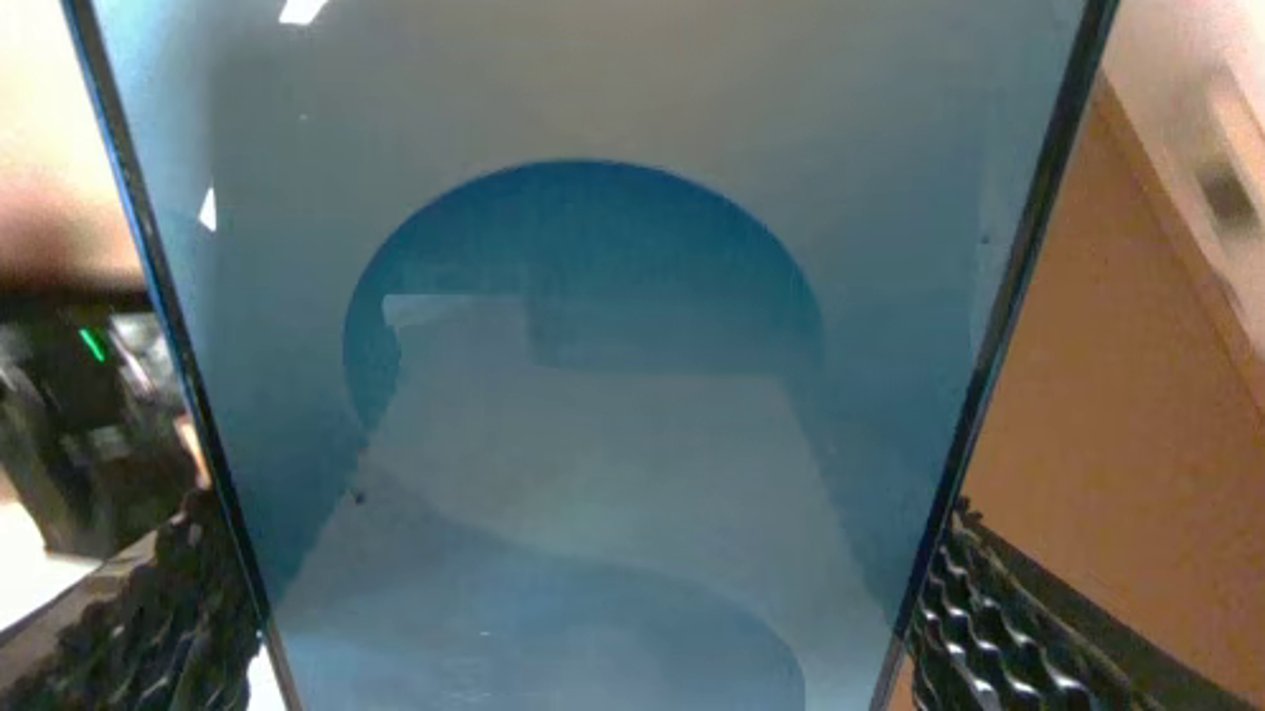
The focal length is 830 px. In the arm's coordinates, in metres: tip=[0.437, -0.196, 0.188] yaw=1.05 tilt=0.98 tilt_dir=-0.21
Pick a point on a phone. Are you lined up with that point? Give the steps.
Phone: at (593, 79)
Where the gripper would land if lowered straight down: (596, 547)
Error right in the image ≈ 0.016 m
Error up in the image ≈ 0.043 m
Image right, in the arm's axes = (cos(yaw), sin(yaw)) = (cos(1.05), sin(1.05)) = (0.498, 0.867)
Image up, in the arm's axes = (-sin(yaw), cos(yaw)) = (-0.867, 0.498)
Move = error right × image right + error up × image up = 0.016 × (0.498, 0.867) + 0.043 × (-0.867, 0.498) = (-0.029, 0.035) m
New position = tip + move = (0.437, -0.196) + (-0.029, 0.035) = (0.408, -0.161) m
Distance to move = √((-0.029)² + 0.035²) = 0.045 m
Lined up (within 0.02 m)? 0.045 ≥ 0.02, so no
